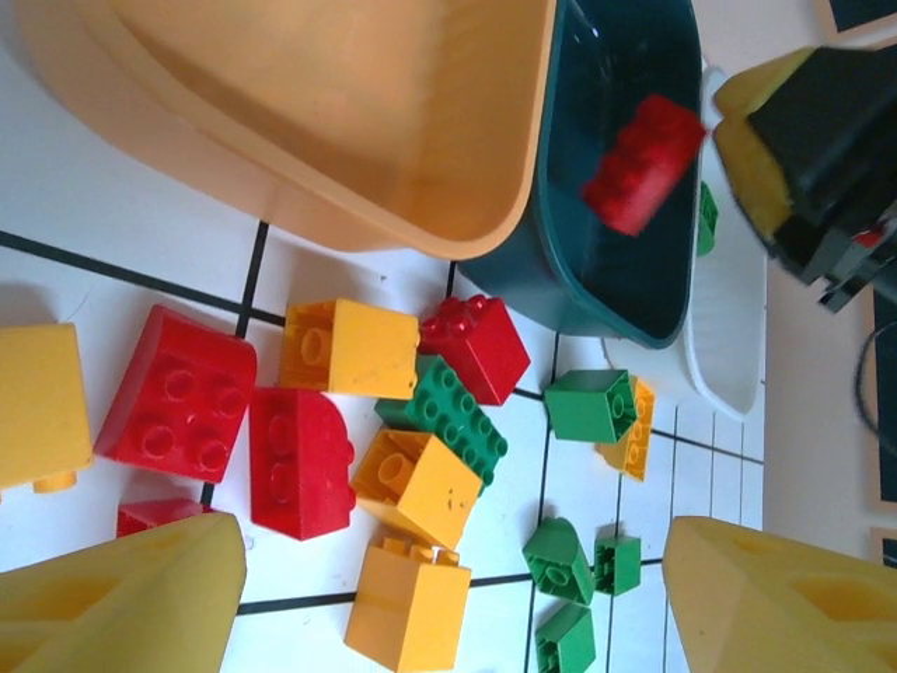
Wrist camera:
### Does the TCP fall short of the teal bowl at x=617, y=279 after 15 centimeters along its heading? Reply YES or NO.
YES

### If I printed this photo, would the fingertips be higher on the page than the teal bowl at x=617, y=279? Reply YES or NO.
NO

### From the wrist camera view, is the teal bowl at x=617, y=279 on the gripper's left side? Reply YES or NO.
NO

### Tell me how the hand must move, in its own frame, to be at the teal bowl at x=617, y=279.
right 10.7 centimeters, then down 5.1 centimeters, then forward 26.7 centimeters

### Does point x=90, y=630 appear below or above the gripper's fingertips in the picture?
below

